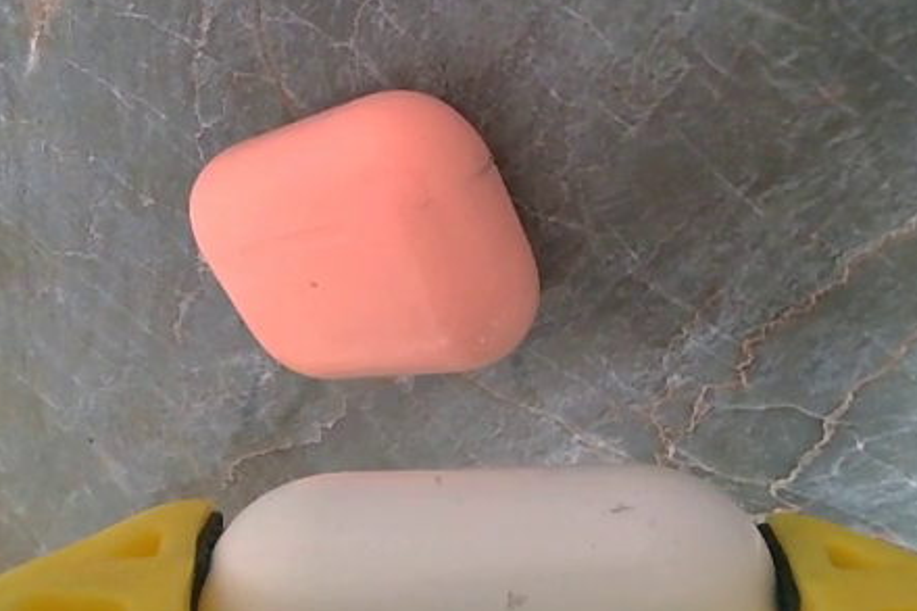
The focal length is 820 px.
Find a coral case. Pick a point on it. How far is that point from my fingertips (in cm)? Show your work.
Where the fingertips would meet: pixel (509, 556), depth ≈ 9.3 cm
Coral case: pixel (363, 238), depth ≈ 11.6 cm
Forward = object depth − fingertip depth = 11.6 − 9.3 = 2.3 cm
Right of the fingertips ≈ -2.1 cm
Down from the fingertips ≈ -3.7 cm
Straight-line distance = √(forward² + right² + down²) = √(2.3² + (-2.1)² + (-3.7)²) = 4.8 cm
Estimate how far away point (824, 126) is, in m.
0.10
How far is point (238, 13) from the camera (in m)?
0.14
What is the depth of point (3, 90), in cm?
18.2
